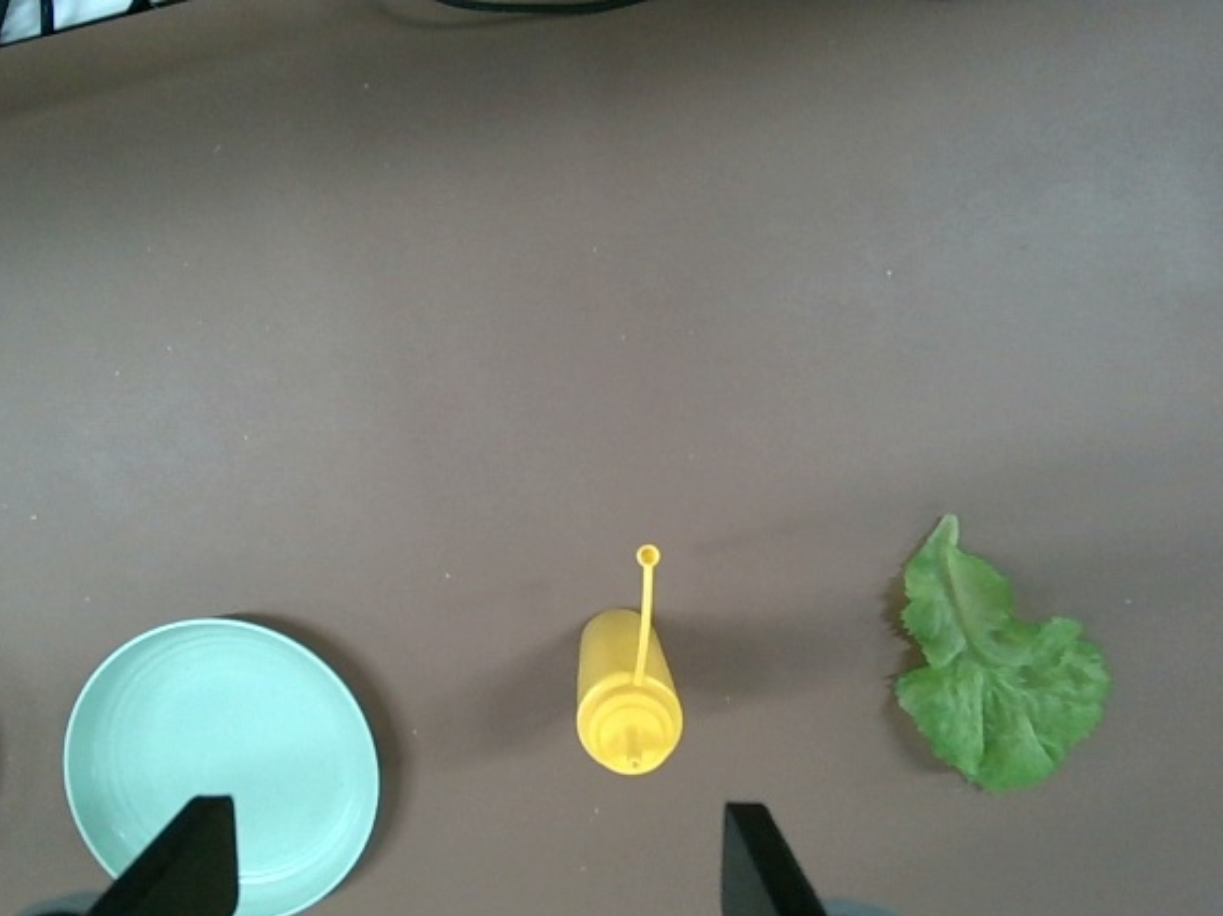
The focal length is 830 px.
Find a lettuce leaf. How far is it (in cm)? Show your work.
Position in the image: (1011, 691)
Edge pixels: (908, 603), (1072, 745)
Size in pixels = sqrt((1072 - 908)^2 + (745 - 603)^2) = 217 px
Actual size: about 13.5 cm
Depth = focal length * actual size / size in pixels = 830 * 13.5 / 217 = 51.6 cm
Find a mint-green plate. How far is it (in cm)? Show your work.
Position in the image: (209, 706)
Edge pixels: (76, 703), (370, 827)
Size in pixels = sqrt((370 - 76)^2 + (827 - 703)^2) = 319 px
Actual size: about 19.8 cm
Depth = focal length * actual size / size in pixels = 830 * 19.8 / 319 = 51.5 cm
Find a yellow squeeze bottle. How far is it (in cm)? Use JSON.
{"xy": [629, 717], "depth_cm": 36.6}
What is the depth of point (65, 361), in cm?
51.4
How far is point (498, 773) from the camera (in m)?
0.529
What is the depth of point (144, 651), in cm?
51.1
